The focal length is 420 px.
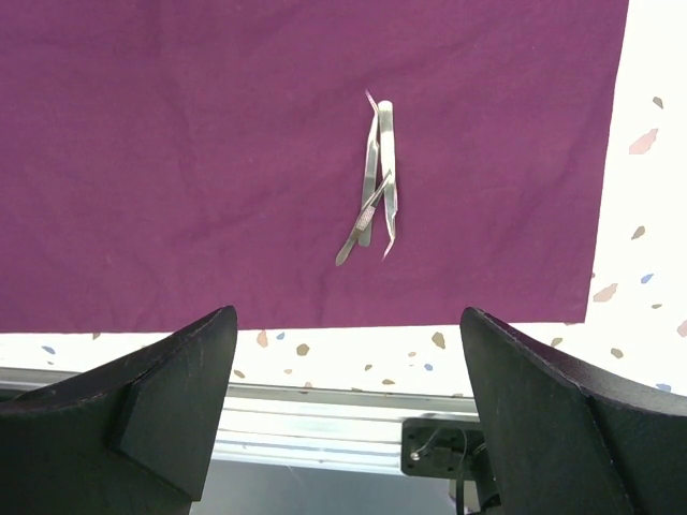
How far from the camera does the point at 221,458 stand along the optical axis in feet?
1.55

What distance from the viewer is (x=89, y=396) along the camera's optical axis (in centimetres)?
6.9

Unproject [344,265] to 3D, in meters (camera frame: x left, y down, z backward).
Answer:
(0.007, 0.001, -0.356)

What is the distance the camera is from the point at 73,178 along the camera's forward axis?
352 mm

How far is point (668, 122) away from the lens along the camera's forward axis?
28.6 centimetres

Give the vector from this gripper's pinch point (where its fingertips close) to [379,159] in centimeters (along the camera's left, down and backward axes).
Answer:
(-2.2, -9.6, -16.6)

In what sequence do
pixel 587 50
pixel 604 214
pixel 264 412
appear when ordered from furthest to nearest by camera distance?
1. pixel 264 412
2. pixel 604 214
3. pixel 587 50

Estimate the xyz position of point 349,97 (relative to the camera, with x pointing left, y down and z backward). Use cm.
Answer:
(0.2, -12.0, -30.1)

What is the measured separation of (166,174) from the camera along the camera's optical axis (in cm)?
34.1

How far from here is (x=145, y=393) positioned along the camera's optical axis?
8.3 cm

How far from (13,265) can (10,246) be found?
0.02 meters

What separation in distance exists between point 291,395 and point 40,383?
11.04 inches

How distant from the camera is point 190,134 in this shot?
12.80 inches

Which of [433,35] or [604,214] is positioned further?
[604,214]

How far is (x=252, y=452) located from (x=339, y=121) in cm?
36.1

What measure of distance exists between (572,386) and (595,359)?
13.57 inches

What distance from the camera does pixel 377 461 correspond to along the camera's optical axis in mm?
446

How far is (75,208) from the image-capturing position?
0.36 metres

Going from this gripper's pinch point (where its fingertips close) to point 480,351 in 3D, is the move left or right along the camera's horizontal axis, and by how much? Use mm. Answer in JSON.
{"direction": "right", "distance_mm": 40}

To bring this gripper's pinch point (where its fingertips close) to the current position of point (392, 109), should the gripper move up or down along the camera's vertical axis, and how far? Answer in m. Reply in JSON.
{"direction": "up", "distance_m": 0.128}

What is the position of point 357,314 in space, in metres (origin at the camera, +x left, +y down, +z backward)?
(-0.005, 0.045, -0.375)

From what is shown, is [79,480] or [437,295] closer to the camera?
[79,480]

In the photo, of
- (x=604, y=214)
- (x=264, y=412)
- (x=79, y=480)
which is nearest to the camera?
(x=79, y=480)

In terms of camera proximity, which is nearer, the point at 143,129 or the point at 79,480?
the point at 79,480

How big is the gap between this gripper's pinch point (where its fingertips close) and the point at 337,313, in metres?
0.23

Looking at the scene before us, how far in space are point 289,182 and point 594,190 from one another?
22.9 cm

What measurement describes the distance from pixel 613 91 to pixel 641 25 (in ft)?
0.13
